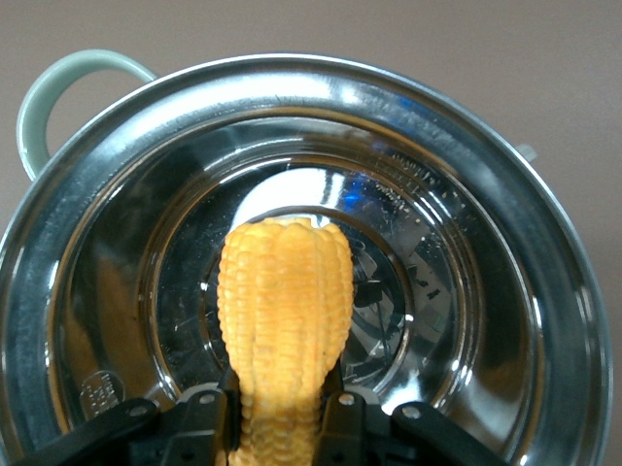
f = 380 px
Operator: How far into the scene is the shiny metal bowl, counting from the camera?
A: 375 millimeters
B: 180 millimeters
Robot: B
